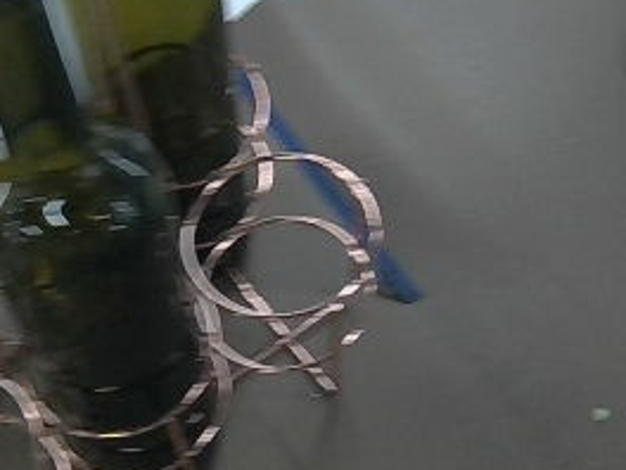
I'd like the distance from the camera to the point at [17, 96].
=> 14.4 inches.
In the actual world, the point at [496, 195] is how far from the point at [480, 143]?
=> 1.4 inches.
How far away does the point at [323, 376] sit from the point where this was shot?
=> 23.1 inches.
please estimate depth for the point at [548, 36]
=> 27.6 inches.
